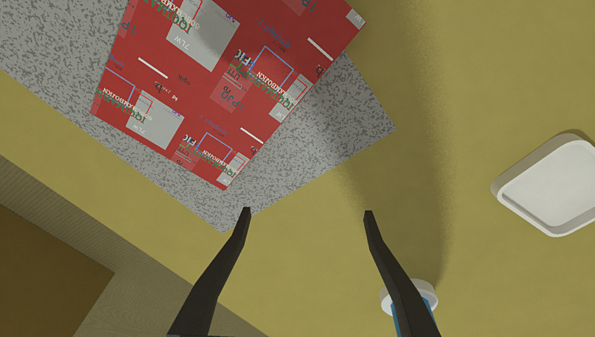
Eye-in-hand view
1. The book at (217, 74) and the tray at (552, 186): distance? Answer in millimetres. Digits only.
393
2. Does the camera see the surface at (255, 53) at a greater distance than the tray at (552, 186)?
No.
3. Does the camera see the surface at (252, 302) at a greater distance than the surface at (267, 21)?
Yes.
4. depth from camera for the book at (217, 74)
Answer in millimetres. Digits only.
251
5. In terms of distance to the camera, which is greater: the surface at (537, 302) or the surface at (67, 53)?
surface at (537, 302)
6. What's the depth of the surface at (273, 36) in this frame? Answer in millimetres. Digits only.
230
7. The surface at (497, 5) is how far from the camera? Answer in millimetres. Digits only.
223
